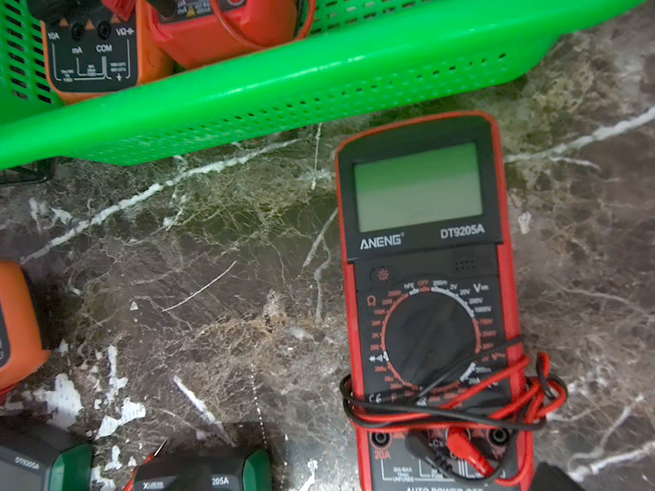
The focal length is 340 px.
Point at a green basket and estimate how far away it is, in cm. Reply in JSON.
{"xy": [391, 50], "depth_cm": 11.0}
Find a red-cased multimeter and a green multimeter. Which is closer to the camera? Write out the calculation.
Red-cased multimeter: at (421, 184), depth ≈ 17.3 cm
Green multimeter: at (27, 461), depth ≈ 23.0 cm
Compare the depths: 17.3 < 23.0
Closer: red-cased multimeter
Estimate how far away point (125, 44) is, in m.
0.202
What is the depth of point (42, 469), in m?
0.227
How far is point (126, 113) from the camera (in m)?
0.129
